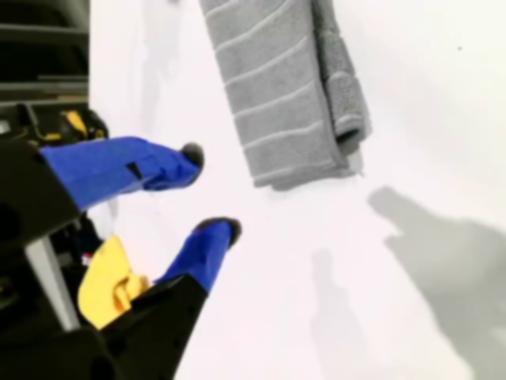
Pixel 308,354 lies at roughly 29 cm from the camera.
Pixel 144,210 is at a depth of 55 cm.
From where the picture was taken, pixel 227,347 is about 42 cm away.
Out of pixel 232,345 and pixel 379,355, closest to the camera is pixel 379,355.
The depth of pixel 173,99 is 40 cm.
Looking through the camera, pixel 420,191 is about 19 cm away.
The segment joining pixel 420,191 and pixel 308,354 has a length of 17 cm.
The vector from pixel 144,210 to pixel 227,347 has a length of 25 cm.
